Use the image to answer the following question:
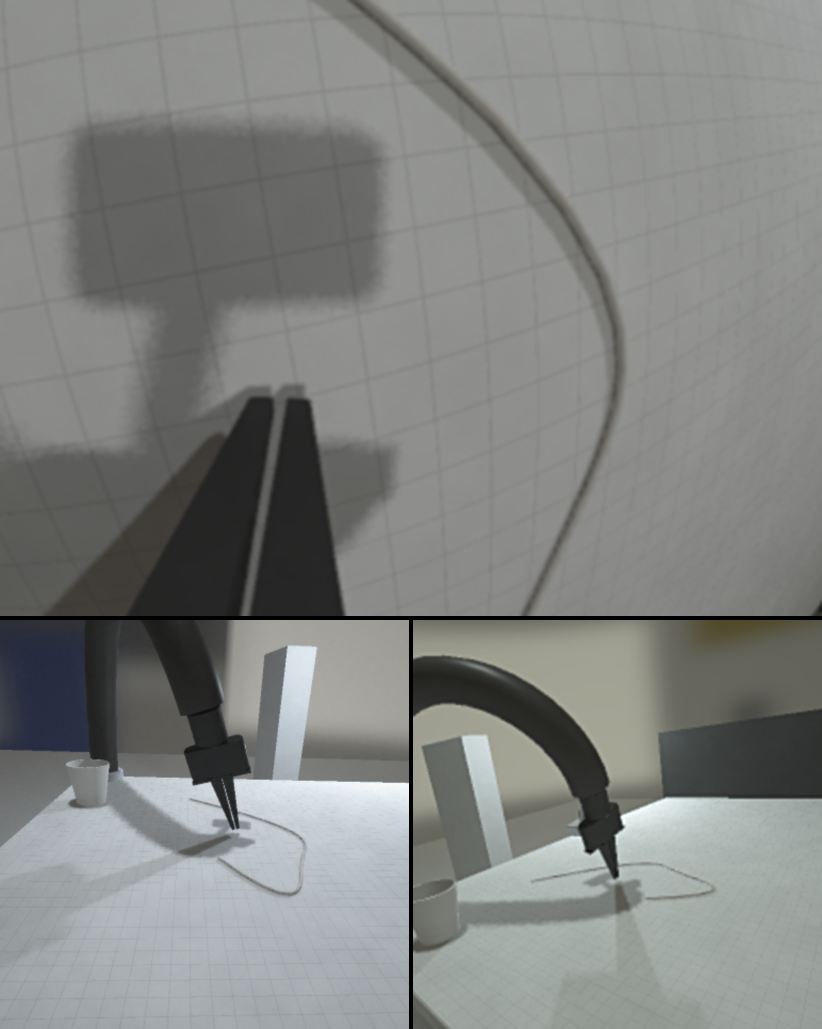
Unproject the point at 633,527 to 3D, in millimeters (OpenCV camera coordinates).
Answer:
(97, 94, 194)

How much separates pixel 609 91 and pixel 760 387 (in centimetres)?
18.1

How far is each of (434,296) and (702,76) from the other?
13.6 centimetres

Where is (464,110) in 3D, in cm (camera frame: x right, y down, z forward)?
(1.4, -4.7, 11.8)

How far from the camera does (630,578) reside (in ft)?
0.683

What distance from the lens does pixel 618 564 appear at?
0.650 ft

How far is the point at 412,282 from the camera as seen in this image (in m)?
0.121

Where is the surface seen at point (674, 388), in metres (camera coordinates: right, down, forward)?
(0.102, 0.033, 0.181)

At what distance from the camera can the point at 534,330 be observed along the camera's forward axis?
0.463ft

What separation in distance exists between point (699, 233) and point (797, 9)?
0.171 metres

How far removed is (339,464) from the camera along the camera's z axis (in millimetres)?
124

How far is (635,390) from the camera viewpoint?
0.169 metres

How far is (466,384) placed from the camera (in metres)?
0.135

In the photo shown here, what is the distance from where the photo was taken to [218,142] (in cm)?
9.5

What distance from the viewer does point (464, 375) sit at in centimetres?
13.4
